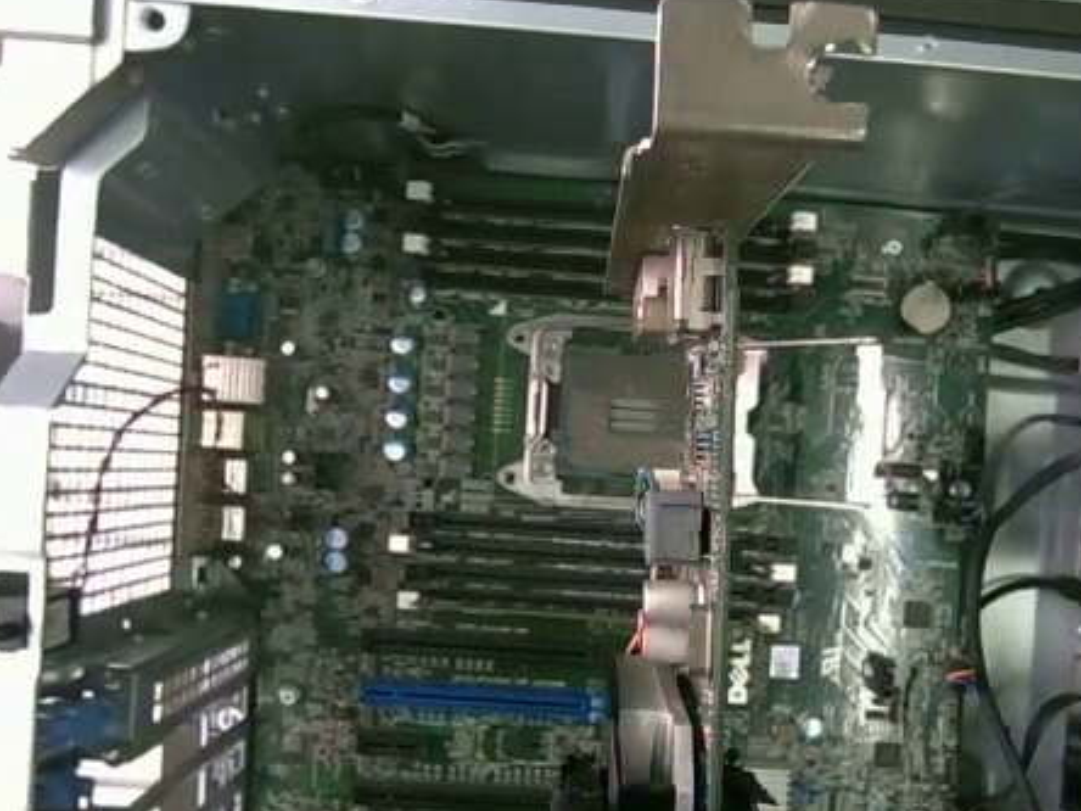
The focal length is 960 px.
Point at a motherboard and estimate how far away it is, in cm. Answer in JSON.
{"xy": [441, 412], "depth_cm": 37.9}
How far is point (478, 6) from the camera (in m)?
0.23
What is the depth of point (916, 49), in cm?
23.3
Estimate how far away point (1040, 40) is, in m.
0.23
